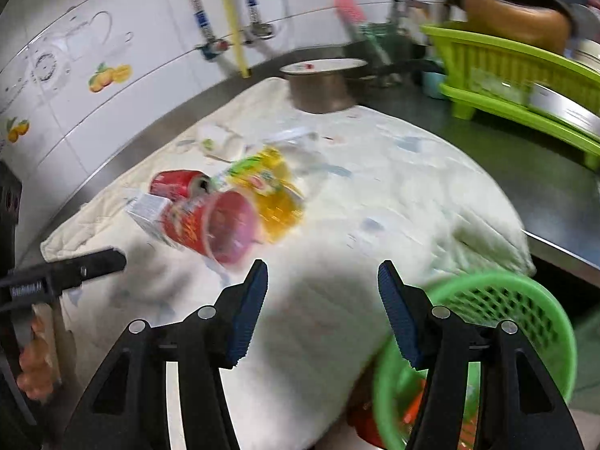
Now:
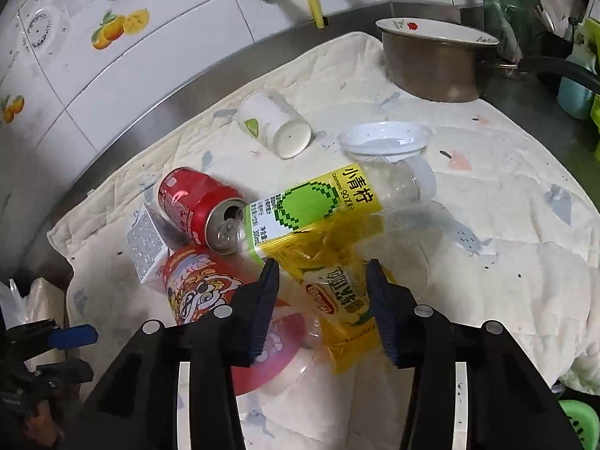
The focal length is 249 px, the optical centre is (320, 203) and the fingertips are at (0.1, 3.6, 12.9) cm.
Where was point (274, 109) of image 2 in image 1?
[220, 131]
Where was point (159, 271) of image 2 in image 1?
[161, 216]
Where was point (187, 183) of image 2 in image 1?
[171, 176]
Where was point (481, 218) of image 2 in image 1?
[351, 161]
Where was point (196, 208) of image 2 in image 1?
[183, 182]
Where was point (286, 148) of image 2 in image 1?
[231, 154]
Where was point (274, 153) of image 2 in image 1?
[223, 160]
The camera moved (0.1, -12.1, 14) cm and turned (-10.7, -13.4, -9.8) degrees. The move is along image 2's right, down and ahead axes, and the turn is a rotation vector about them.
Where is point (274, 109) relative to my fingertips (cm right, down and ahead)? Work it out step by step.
Match in image 1: (220, 131)
Lens distortion: too large to triangulate
Estimated depth ≈ 27.2 cm
Right of the camera ≈ -5.3 cm
Down from the camera ≈ -10.9 cm
Offset = (right, down, depth) − fingertips = (-5.3, -10.9, 27.2) − (0.1, 3.6, 12.9) = (-5.4, -14.5, 14.3) cm
Is that point where the fingertips would close? no
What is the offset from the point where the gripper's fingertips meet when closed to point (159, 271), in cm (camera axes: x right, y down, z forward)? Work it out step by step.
Match in image 1: (161, 216)
Lens distortion: too large to triangulate
Estimated depth ≈ 16.3 cm
Right of the camera ≈ -12.8 cm
Down from the camera ≈ 5.4 cm
Offset = (right, down, depth) − fingertips = (-12.8, 5.4, 16.3) − (0.1, 3.6, 12.9) = (-12.9, 1.8, 3.4) cm
Is that point where the fingertips would close? no
